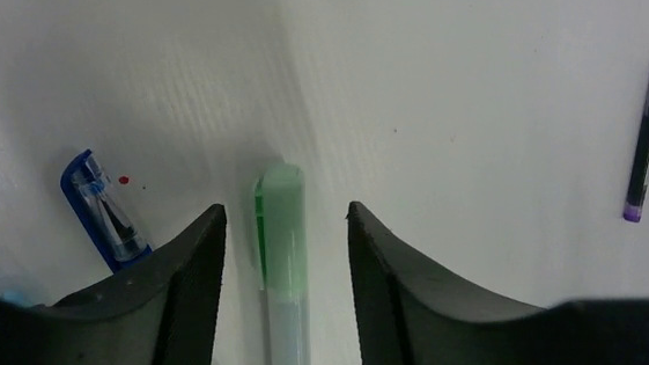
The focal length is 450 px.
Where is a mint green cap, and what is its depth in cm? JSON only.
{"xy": [280, 188], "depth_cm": 15.6}
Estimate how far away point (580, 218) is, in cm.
29.6
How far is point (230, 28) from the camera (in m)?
0.15
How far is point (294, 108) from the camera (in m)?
0.17
